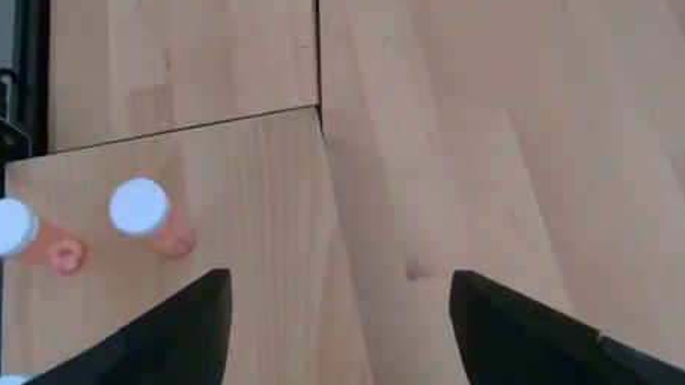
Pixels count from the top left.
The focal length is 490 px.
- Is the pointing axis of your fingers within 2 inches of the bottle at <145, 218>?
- No.
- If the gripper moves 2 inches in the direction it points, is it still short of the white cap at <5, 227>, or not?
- Yes.
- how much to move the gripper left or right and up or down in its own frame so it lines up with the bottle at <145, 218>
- 3.2 inches to the left and 1.0 inches down.
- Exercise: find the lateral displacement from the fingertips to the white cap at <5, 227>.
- 5.7 inches to the left.
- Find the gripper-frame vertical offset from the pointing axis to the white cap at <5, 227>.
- 1.2 inches down.
